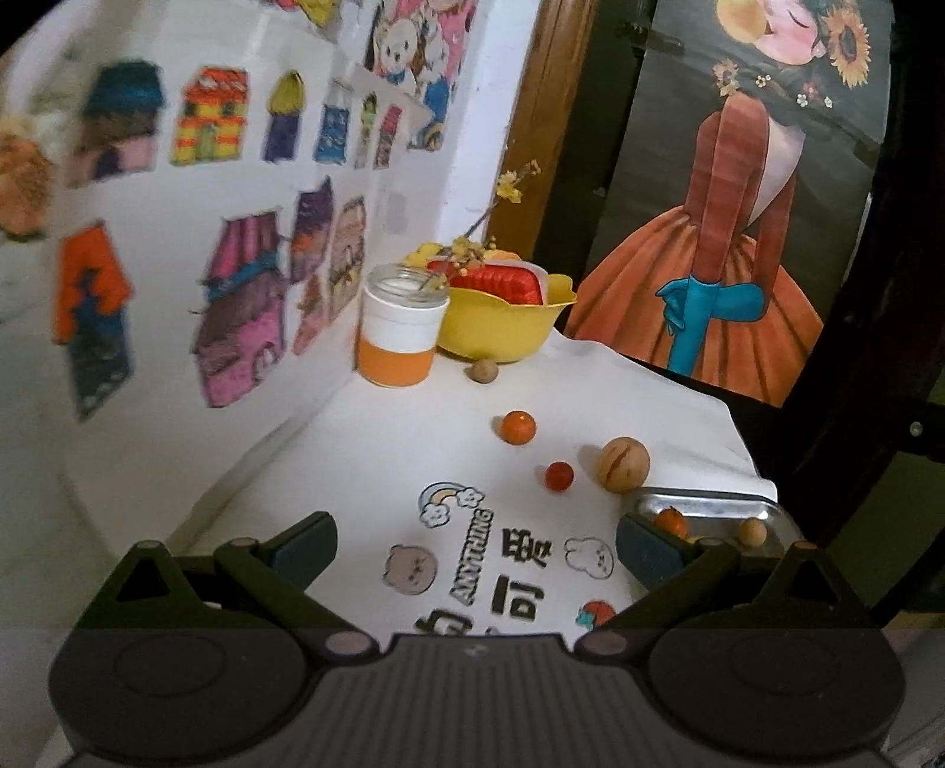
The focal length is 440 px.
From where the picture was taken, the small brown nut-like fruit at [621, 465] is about thirty-six centimetres away.
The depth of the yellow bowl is forty-six centimetres.
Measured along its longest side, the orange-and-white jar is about twelve centimetres.
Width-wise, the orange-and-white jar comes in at eight centimetres.
